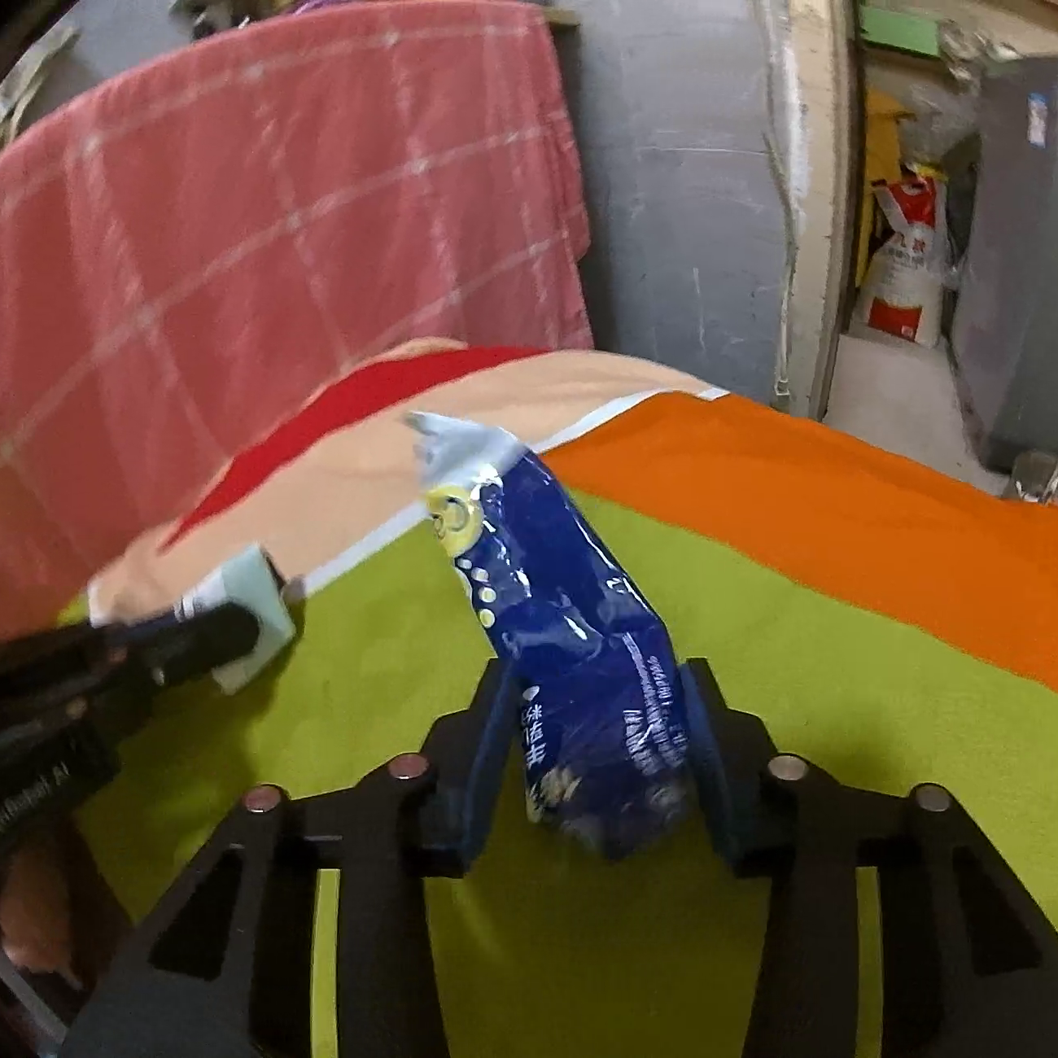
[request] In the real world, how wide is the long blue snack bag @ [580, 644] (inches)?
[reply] about 1.6 in
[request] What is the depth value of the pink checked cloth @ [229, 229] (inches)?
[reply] about 6.8 in
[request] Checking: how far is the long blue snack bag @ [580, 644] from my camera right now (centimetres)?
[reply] about 11.6 cm
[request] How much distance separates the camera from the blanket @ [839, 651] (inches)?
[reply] about 4.5 in
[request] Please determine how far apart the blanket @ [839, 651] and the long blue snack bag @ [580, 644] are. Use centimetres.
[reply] about 6.6 cm
